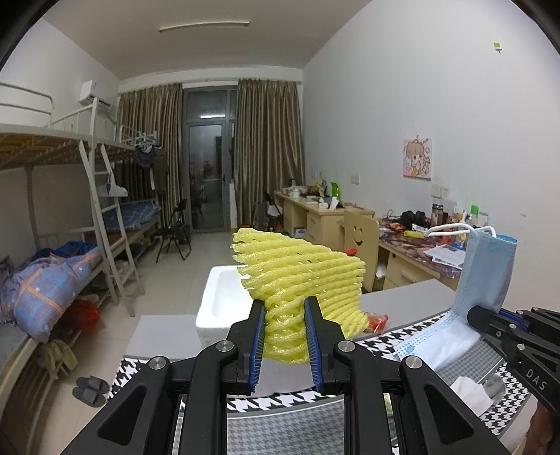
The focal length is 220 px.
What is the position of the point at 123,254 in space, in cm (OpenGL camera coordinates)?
(-180.8, -27.3, -210.9)

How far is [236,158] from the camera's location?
11.718 ft

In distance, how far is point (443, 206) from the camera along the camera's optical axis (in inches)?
41.73

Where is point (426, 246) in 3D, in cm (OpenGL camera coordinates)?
(76.4, -8.6, -98.6)

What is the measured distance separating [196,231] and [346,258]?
13.227ft

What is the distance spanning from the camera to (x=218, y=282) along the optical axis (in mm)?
336

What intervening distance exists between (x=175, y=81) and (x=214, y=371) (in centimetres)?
430.9

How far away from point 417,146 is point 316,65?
2558mm

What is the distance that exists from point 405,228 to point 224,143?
328.4cm

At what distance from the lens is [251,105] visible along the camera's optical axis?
3409 mm

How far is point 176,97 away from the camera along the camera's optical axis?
3.05 m

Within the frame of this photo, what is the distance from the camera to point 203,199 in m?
3.77

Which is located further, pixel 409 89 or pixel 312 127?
pixel 312 127

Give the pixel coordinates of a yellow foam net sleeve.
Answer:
[304,276]

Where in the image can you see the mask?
(490,268)

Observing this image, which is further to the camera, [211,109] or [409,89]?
[211,109]

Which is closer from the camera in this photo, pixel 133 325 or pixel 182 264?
pixel 133 325

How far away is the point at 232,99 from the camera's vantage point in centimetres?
345.1

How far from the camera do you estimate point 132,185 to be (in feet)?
10.47
